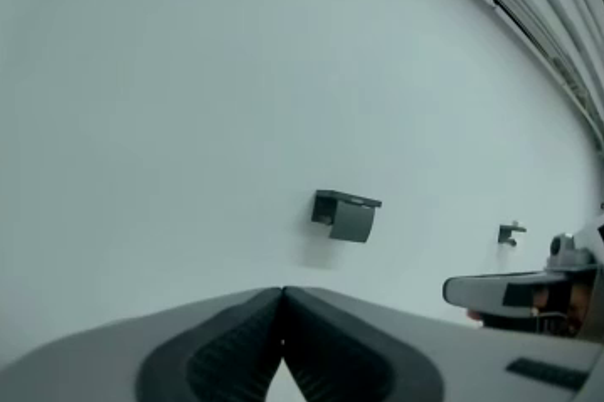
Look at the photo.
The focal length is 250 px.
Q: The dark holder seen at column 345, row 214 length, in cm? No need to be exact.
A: approximately 18 cm
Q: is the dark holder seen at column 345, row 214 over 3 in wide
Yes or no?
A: yes
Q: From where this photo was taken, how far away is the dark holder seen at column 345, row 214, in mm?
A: approximately 671 mm
